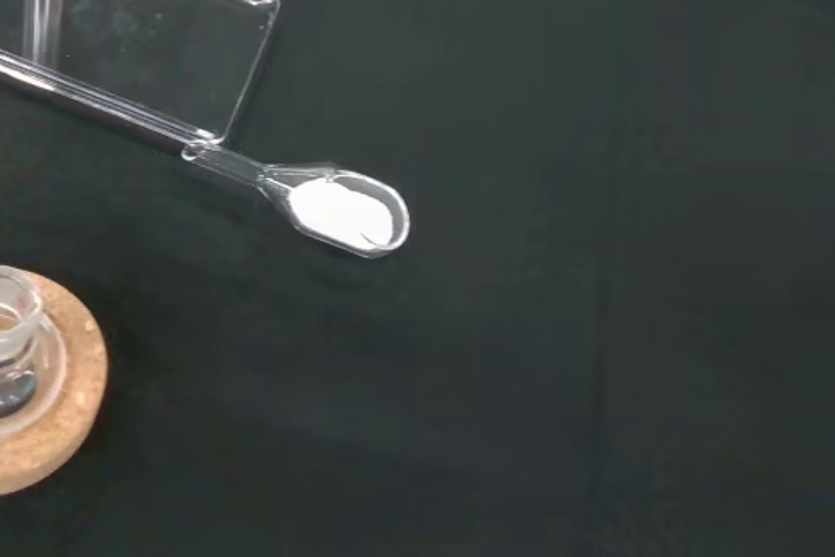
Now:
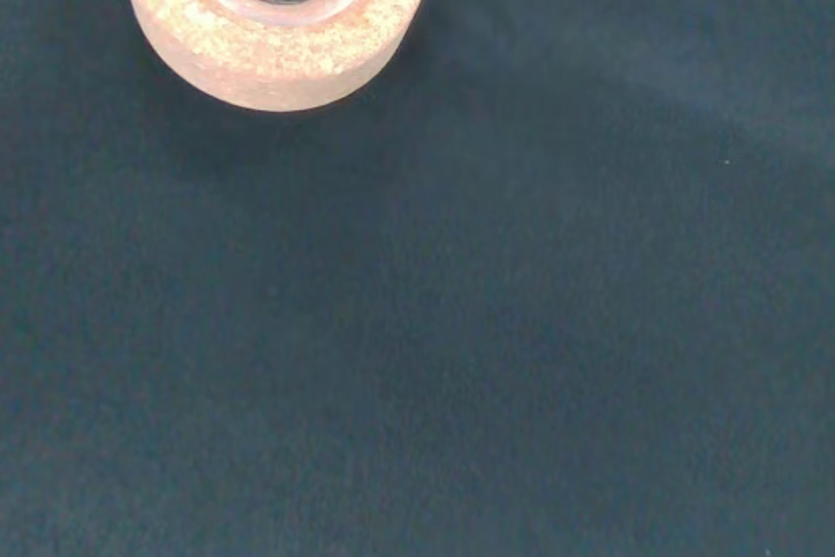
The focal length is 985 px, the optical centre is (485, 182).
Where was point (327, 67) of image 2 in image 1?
[27, 464]
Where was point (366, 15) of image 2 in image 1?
[57, 420]
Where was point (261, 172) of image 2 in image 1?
out of view
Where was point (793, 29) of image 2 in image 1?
[399, 369]
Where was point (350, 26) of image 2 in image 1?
[44, 431]
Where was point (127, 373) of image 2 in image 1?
out of view
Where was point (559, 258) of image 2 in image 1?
out of view
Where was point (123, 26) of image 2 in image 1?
out of view
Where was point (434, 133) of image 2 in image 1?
[121, 493]
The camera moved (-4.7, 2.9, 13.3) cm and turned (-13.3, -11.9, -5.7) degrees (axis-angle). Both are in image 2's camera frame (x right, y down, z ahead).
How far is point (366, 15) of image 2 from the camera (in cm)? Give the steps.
Match in image 1: (57, 420)
Lens distortion: small
Corrected for the turn = (57, 420) rotated by (13.3, 11.9, 5.7) degrees = (282, 149)
Parallax in y = 149 - 15 = 134 px
Pixels from centre = 149 - 182 = -33 px
Depth = (focal length * move down - pixels from centre * move ahead) / parallax = (985 * 2.9 - (-33) * 13.3) / 134 = (2856.5 - (-438.9)) / 134 = 3295.4 / 134 = 24.6 cm
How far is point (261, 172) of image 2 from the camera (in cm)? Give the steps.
Match in image 1: out of view, so can't triangulate
Estimated depth ~ 26.9 cm
